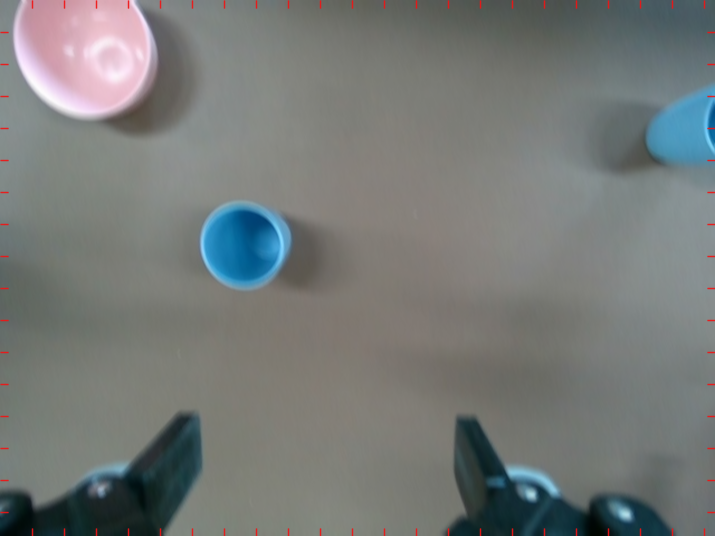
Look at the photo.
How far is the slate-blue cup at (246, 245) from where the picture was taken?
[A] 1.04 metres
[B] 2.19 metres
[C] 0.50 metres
[C] 0.50 metres
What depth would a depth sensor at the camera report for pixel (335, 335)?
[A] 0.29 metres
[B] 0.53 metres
[B] 0.53 metres
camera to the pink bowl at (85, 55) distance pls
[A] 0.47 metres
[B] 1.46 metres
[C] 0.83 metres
[A] 0.47 metres
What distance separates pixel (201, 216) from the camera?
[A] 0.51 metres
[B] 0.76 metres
[A] 0.51 metres
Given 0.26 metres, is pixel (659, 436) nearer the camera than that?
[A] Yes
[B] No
[B] No
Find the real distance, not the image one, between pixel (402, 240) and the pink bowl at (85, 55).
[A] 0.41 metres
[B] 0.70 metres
[A] 0.41 metres
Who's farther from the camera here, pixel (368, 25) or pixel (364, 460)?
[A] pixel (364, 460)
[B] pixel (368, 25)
[A] pixel (364, 460)
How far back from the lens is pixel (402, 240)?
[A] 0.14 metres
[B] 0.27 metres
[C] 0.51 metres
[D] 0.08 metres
[C] 0.51 metres
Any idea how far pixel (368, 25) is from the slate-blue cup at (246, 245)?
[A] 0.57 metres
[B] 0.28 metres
[B] 0.28 metres
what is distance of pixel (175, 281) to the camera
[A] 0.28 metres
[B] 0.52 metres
[B] 0.52 metres
